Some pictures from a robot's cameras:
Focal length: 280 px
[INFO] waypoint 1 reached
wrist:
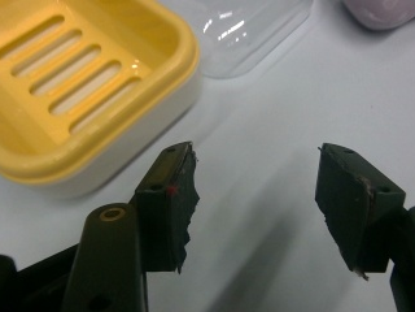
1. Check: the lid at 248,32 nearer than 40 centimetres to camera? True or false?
True
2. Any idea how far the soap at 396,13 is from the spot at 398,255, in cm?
About 13.6 centimetres
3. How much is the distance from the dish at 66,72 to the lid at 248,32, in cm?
About 10.6 centimetres
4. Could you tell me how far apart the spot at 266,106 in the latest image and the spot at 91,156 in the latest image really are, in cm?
About 8.8 centimetres
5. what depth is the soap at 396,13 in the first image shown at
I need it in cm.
About 14.1 centimetres
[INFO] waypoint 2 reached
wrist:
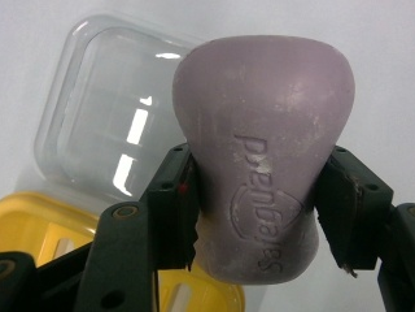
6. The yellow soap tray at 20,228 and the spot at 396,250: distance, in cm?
About 16.7 centimetres
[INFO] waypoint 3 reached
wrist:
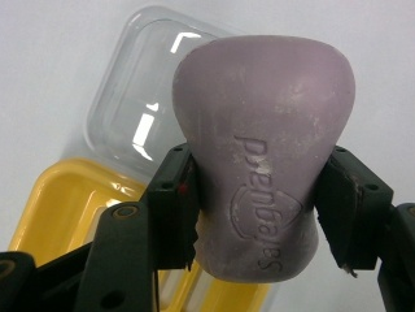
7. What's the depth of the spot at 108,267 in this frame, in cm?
About 5.6 centimetres
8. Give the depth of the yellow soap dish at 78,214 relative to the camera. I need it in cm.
About 17.3 centimetres
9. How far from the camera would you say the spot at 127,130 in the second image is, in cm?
About 16.4 centimetres
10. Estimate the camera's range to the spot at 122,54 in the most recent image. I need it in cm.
About 18.1 centimetres
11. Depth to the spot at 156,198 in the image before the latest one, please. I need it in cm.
About 7.3 centimetres
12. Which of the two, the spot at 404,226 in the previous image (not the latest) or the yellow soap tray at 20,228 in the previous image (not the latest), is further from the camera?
The yellow soap tray at 20,228 in the previous image (not the latest)
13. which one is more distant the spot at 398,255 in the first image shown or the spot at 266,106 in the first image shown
The spot at 266,106 in the first image shown
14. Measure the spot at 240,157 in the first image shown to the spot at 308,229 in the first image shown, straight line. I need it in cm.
About 4.5 centimetres
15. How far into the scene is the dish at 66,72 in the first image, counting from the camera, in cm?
About 15.6 centimetres
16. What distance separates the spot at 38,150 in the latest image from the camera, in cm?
About 19.0 centimetres
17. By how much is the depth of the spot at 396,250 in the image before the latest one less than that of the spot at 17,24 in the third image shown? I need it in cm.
12.7 centimetres
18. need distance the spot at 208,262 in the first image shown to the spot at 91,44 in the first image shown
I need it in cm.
About 13.2 centimetres
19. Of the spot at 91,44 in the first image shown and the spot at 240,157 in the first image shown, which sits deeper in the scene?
The spot at 91,44 in the first image shown
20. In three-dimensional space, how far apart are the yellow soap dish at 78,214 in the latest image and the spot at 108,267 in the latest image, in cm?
About 13.1 centimetres
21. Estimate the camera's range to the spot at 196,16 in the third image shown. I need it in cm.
About 17.4 centimetres
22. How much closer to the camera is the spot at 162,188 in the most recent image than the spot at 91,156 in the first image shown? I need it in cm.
3.7 centimetres
